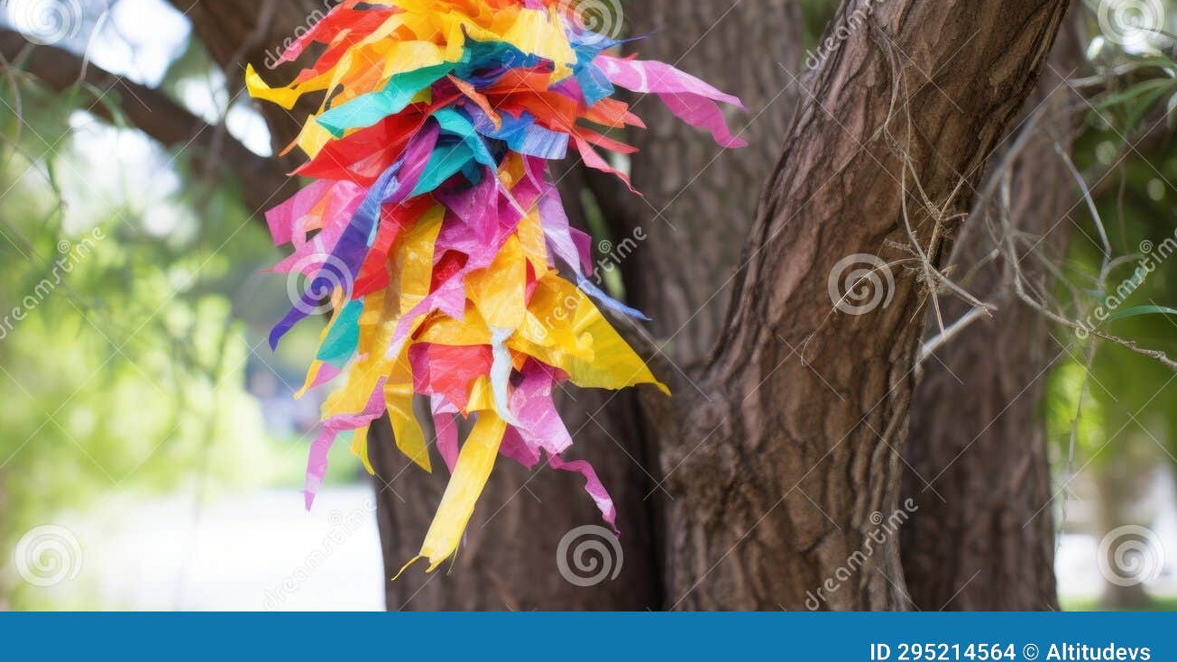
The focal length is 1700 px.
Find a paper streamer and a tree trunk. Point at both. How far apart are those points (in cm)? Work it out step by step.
Paper streamer: at (460, 190), depth ≈ 116.0 cm
Tree trunk: at (996, 382), depth ≈ 167.4 cm
Gap in the image plane ≈ 56.5 cm
Depth gap = 167.4 - 116.0 = 51.4 cm
Total distance = √(gap in the image plane² + depth gap²) = √(56.5² + 51.4²) = 76.4 cm
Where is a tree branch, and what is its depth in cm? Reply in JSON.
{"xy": [59, 78], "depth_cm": 176.0}
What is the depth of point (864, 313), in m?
1.29
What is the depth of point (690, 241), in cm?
163.1
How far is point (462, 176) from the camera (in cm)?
116.2
